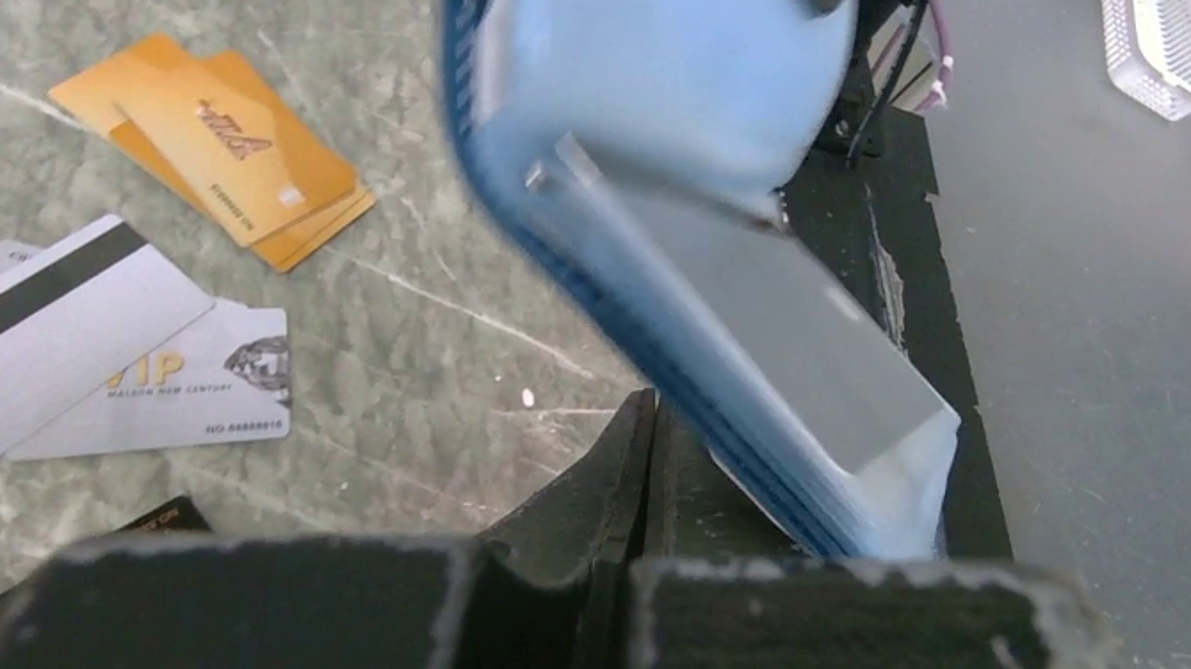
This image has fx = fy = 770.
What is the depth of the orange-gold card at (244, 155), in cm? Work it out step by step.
Actual size: about 8.7 cm
Endpoints: (164, 75), (305, 216)
Size in pixels = sqrt((305 - 164)^2 + (216 - 75)^2) = 199 px
Depth = focal length * actual size / size in pixels = 770 * 8.7 / 199 = 33.7 cm
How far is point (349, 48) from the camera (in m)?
0.374
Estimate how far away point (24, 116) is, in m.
0.302
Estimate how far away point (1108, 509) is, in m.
0.457
